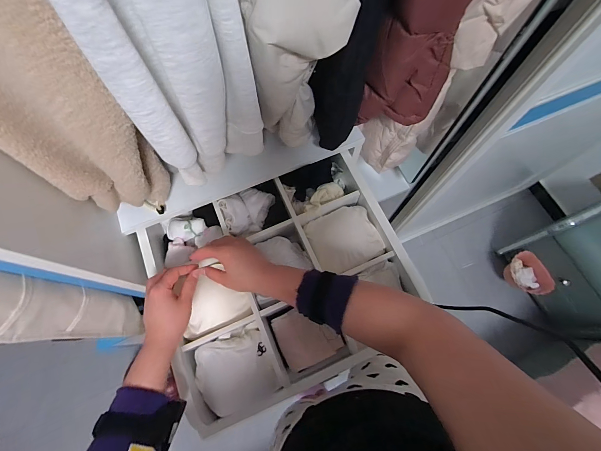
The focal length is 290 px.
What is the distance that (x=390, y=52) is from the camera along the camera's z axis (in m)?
0.384

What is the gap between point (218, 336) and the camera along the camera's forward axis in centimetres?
52.8

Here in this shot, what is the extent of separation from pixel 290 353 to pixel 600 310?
1301 mm

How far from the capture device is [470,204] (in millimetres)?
1623

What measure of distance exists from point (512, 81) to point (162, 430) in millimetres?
819

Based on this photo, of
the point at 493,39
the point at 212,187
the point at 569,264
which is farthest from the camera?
the point at 569,264

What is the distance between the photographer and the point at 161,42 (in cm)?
23.7

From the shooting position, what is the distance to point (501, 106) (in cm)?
59.5

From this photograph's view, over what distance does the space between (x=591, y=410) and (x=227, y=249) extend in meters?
1.075

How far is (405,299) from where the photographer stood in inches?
14.04

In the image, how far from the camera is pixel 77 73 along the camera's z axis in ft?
0.820

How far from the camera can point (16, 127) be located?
12.21 inches

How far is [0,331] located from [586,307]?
1696 mm

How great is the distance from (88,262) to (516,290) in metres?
1.633

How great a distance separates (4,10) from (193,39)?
0.406ft

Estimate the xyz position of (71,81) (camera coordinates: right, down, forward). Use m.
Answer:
(-0.198, -0.125, 0.252)

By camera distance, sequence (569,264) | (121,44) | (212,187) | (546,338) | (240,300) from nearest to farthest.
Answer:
(121,44)
(240,300)
(212,187)
(569,264)
(546,338)

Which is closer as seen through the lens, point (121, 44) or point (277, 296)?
point (121, 44)

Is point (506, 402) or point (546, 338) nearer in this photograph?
point (506, 402)

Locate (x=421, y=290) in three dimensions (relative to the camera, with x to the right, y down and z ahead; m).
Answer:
(0.214, 0.115, 0.516)

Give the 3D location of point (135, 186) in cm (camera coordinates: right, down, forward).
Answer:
(-22.5, -5.4, 39.7)

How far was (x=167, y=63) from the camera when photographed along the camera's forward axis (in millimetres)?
253
